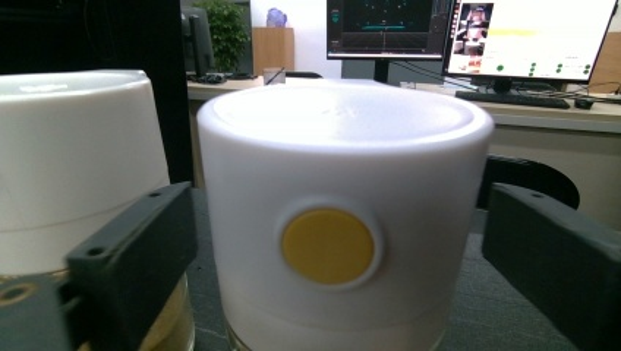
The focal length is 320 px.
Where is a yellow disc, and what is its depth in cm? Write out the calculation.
Location: (328, 247)
Endpoints: (328, 209), (328, 282)
Size in the image = 282 - 209 = 73 px
Actual size ≈ 1.0 cm
Depth = focal length * actual size / size in the image = 320 * 1.0 / 73 = 4.4 cm
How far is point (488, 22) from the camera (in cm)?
138.6
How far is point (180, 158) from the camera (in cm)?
140.2
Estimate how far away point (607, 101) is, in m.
1.35
